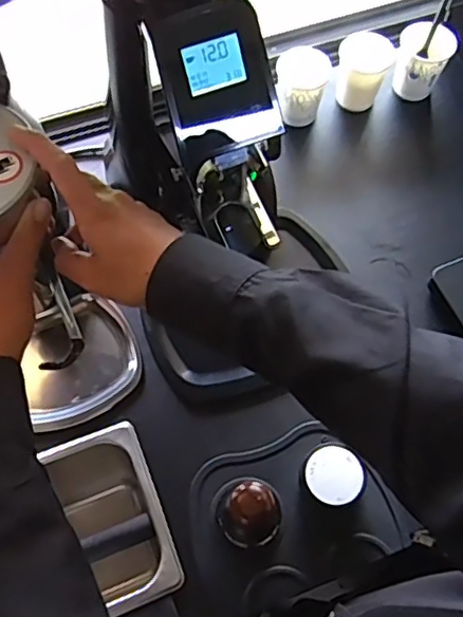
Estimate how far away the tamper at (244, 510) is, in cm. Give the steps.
Edge pixels: (248, 478), (248, 549)
Real size ≈ 6.6 cm
Apparent size = 549 - 478 = 71 px
Focal length ≈ 610 px
Depth = focal length · real size / apparent size = 610 · 6.6 / 71 = 56.7 cm
